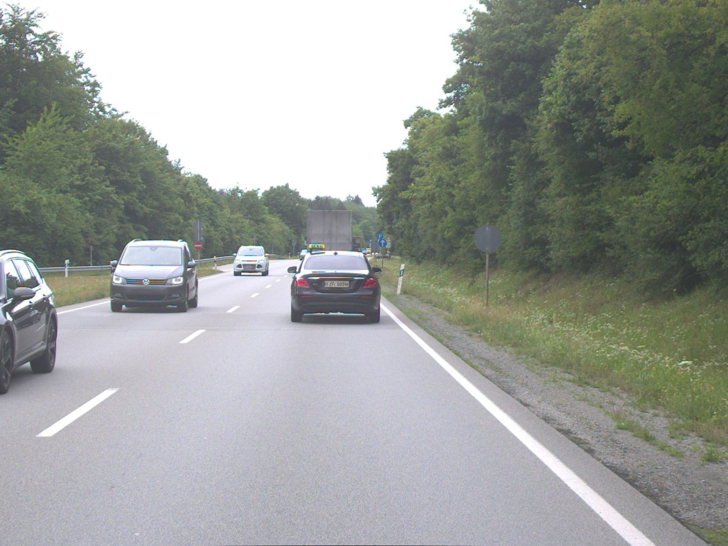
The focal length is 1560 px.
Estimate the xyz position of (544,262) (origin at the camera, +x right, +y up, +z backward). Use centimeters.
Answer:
(577, 33, -4998)

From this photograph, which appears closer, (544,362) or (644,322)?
(544,362)

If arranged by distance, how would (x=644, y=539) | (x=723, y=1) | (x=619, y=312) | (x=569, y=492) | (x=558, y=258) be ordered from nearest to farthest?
(x=644, y=539)
(x=569, y=492)
(x=723, y=1)
(x=619, y=312)
(x=558, y=258)

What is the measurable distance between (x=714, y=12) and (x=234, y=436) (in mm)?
10628

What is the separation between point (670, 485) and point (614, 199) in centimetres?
2669

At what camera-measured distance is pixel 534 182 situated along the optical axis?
52.3 m

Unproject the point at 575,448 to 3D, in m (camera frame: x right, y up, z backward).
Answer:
(1.59, -1.31, -11.79)

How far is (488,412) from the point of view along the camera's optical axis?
47.3 ft

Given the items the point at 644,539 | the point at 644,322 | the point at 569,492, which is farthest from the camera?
the point at 644,322

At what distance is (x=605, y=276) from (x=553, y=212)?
471 inches

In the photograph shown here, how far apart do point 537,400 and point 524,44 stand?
100ft

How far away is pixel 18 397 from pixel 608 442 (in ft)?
20.3

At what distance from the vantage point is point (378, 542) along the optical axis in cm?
811

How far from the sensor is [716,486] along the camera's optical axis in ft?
34.3

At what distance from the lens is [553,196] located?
158 ft

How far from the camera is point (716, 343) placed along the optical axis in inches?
906

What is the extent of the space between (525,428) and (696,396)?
3096mm

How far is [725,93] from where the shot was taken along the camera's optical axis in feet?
66.0

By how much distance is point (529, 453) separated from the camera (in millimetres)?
11574

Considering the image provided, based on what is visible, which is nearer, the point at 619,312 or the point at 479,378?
the point at 479,378

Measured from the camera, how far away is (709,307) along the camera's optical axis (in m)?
27.2

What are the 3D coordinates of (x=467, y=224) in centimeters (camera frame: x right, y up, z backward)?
(464, 220, -7050)
